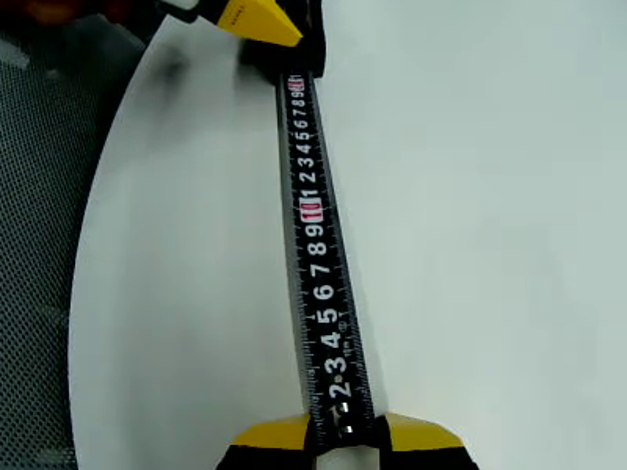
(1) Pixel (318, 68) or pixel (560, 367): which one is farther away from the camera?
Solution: pixel (318, 68)
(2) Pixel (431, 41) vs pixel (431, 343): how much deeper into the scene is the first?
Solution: roughly 3.9 inches
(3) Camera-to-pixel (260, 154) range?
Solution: roughly 7.6 inches
